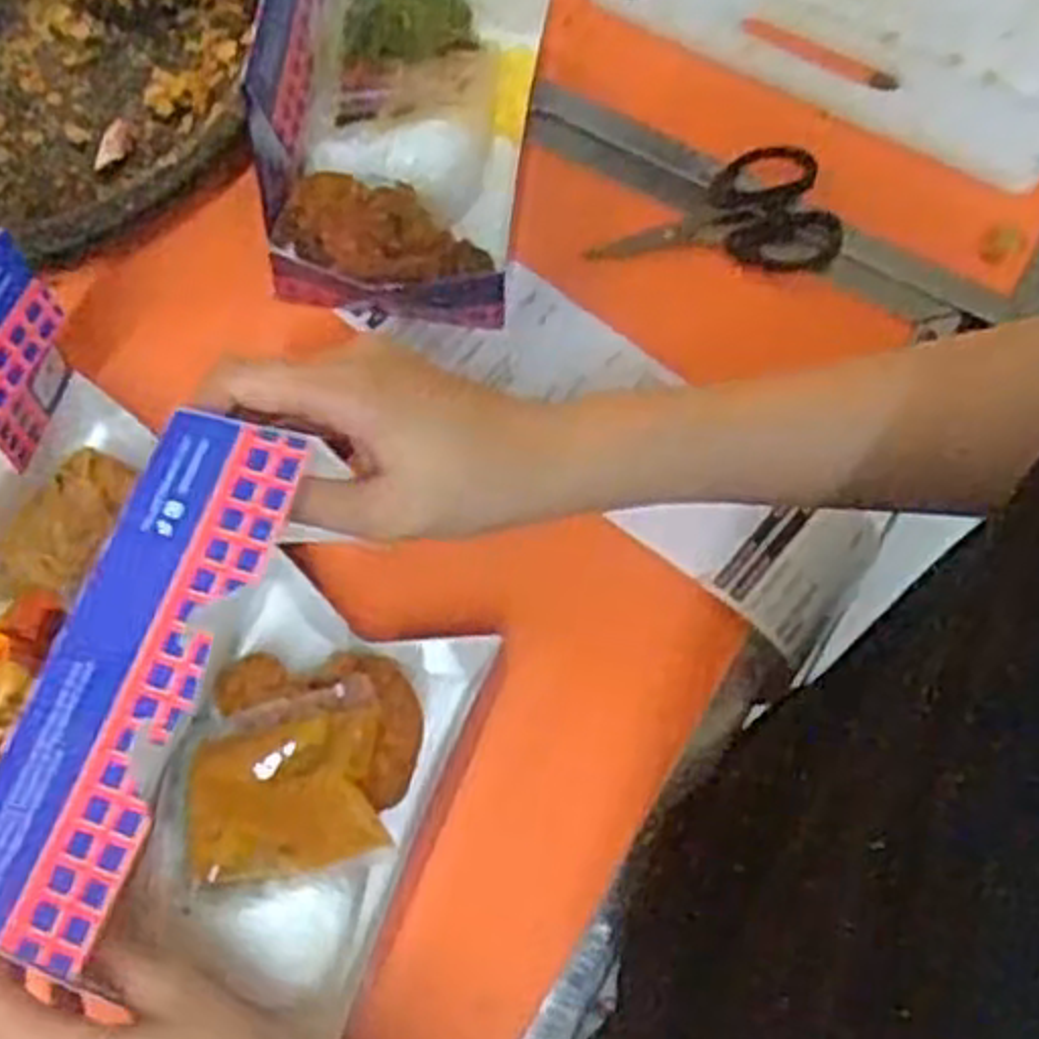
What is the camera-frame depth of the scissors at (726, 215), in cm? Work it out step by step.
Edges: (594, 248), (830, 269)
Physical size across the line of sight ≈ 11.6 cm
Apparent size = √((830 - 594)² + (269 - 248)²) = 237 px
Focal length ≈ 1310 px
Distance from the camera = focal length × physical size / apparent size = 1310 × 11.6 / 237 = 64.1 cm
